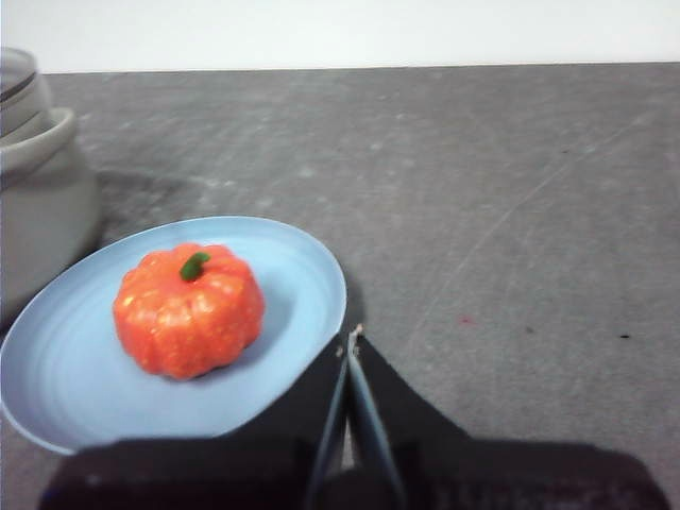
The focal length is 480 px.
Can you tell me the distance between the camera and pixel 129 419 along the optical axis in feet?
0.839

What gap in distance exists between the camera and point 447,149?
0.488 m

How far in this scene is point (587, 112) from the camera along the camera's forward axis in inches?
20.95

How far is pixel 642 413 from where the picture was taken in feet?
0.787

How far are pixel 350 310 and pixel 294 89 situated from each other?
454 millimetres

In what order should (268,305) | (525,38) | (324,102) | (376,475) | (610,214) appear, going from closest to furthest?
(376,475)
(268,305)
(610,214)
(324,102)
(525,38)

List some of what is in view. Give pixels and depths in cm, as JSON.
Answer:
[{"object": "plate", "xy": [65, 372], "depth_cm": 28.2}, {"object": "pumpkin", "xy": [188, 310], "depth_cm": 24.5}]

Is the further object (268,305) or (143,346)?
(268,305)

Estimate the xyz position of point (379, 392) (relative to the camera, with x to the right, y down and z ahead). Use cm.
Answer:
(0.6, 2.7, 9.4)

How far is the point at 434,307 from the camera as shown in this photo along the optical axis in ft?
1.023

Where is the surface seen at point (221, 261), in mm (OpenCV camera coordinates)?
(-72, 5, 273)

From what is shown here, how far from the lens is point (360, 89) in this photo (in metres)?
0.654

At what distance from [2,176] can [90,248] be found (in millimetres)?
103

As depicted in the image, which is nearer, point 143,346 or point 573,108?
point 143,346

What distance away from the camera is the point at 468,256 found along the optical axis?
34.9cm

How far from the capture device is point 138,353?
0.251 m

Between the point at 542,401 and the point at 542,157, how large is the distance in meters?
0.279

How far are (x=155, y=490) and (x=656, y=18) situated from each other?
0.791 meters
